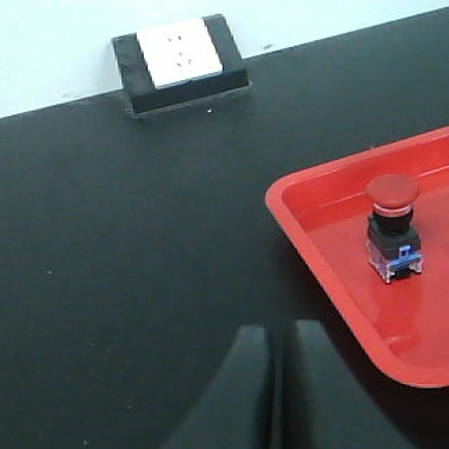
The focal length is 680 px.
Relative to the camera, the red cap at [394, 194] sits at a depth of 47.9 centimeters.
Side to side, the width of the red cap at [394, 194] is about 3.4 centimeters.
